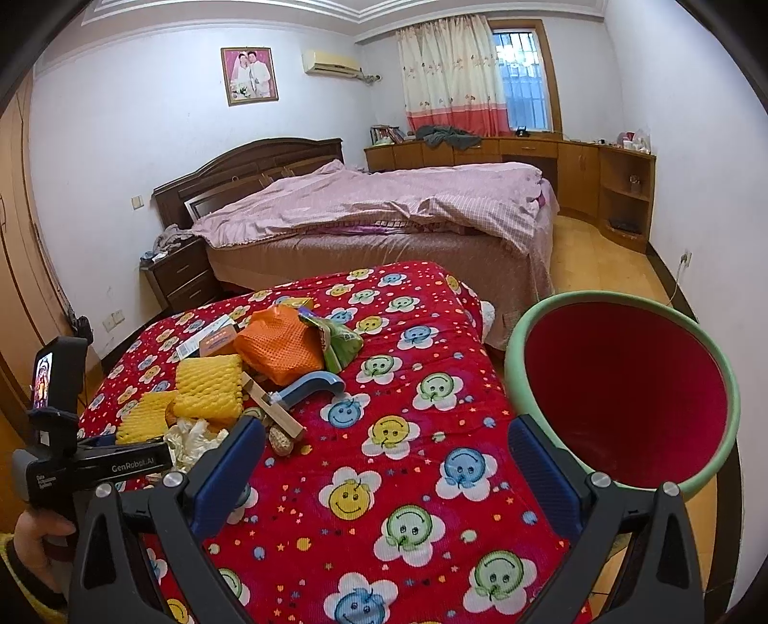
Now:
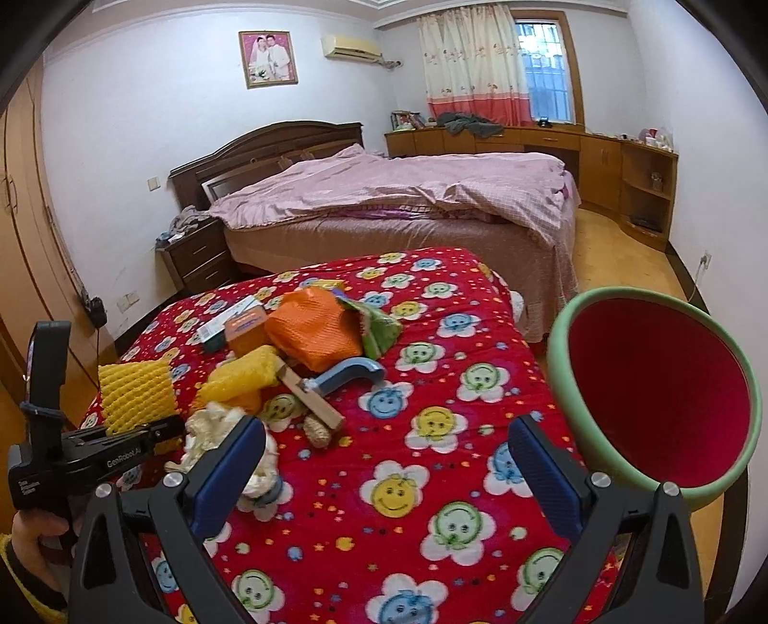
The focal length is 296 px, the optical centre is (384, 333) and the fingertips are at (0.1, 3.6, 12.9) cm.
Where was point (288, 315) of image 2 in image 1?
[255, 333]
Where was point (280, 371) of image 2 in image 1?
[247, 385]
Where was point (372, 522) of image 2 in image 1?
[328, 524]
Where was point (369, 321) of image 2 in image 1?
[329, 337]
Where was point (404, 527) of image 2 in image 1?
[358, 529]
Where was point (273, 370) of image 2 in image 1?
[241, 385]
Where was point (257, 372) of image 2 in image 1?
[226, 387]
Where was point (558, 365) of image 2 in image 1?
[514, 371]
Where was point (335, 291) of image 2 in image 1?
[301, 308]
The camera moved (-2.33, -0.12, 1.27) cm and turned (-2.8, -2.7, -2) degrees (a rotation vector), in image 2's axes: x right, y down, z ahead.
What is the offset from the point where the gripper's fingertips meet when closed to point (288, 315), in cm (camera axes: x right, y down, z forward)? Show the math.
In image 1: (255, 333)
Lens distortion: too large to triangulate
Estimated depth ~ 24.8 cm
Right of the camera ~ -8.4 cm
Down from the camera ~ -1.6 cm
Offset = (right, down, depth) - fingertips = (-8.4, -1.6, 24.8) - (0.1, 3.6, 12.9) = (-8.5, -5.2, 11.9) cm
Would the fingertips close on that exact spot? no
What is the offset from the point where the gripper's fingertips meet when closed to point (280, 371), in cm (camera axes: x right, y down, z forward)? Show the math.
In image 1: (247, 385)
Lens distortion: too large to triangulate
Estimated depth ~ 21.5 cm
Right of the camera ~ -8.0 cm
Down from the camera ~ 2.9 cm
Offset = (right, down, depth) - fingertips = (-8.0, 2.9, 21.5) - (0.1, 3.6, 12.9) = (-8.1, -0.7, 8.6) cm
Would the fingertips close on that exact spot? no
